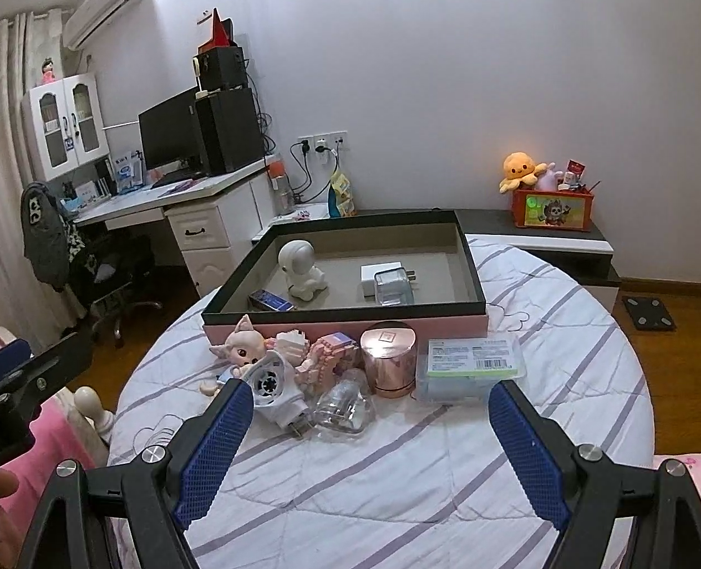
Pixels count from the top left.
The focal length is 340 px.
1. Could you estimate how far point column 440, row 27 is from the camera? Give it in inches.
42.6 inches.
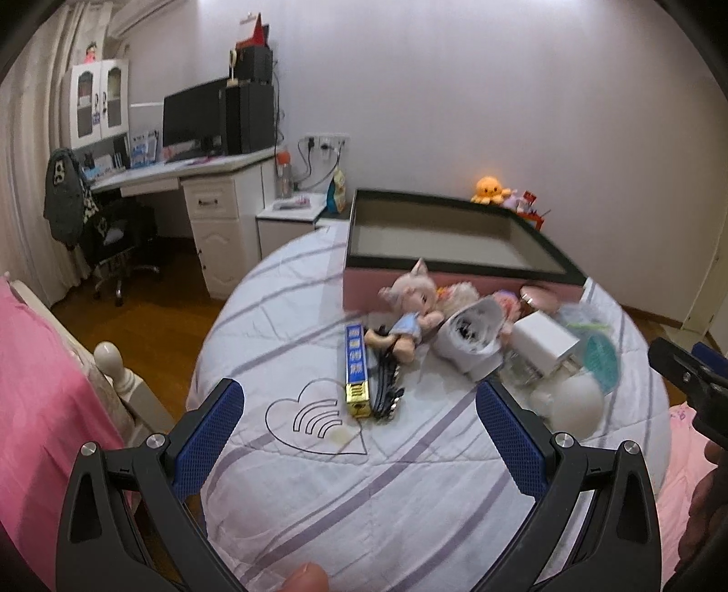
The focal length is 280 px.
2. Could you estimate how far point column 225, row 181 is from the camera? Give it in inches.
39.5 inches.
